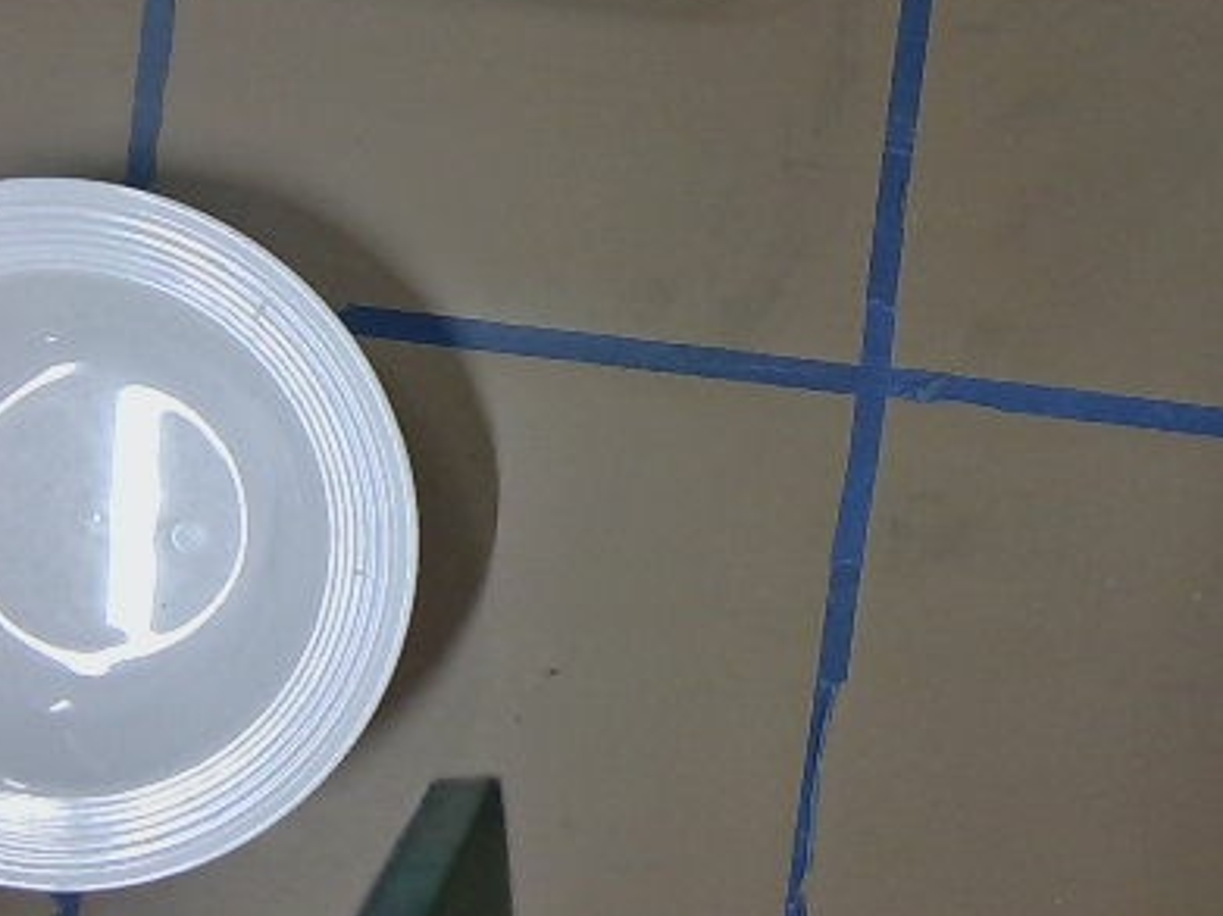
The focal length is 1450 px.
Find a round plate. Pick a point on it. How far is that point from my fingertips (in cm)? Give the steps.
Where the fingertips would meet: pixel (939, 801), depth: about 16.0 cm
Round plate: pixel (120, 495), depth: about 47.6 cm
Forward = object depth - fingertip depth = 47.6 - 16.0 = 31.6 cm
Right of the fingertips: about -24.5 cm
Down from the fingertips: about 1.4 cm
Straight-line distance = sqrt(forward^2 + right^2 + down^2) = sqrt(31.6^2 + (-24.5)^2 + 1.4^2) = 40.0 cm
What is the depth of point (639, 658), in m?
0.488
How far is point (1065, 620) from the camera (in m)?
0.491
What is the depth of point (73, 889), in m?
0.460
